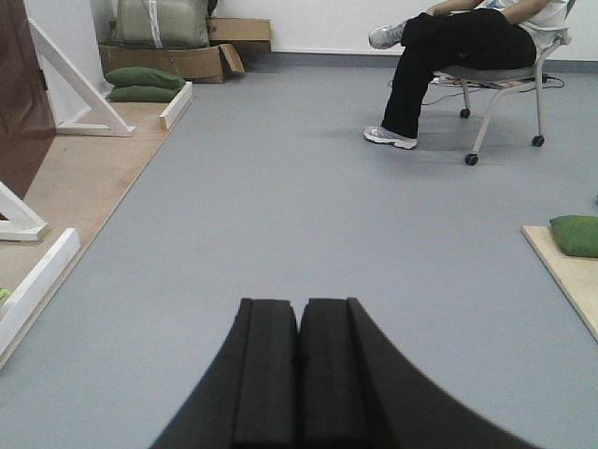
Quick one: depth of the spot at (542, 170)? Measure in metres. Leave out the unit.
2.3

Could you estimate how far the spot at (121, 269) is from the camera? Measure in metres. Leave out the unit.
1.6

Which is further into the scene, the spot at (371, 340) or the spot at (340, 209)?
spot at (340, 209)

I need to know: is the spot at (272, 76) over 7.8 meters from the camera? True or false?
False

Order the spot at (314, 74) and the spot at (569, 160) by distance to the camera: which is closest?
spot at (569, 160)

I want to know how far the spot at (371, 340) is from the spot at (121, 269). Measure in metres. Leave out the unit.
1.6

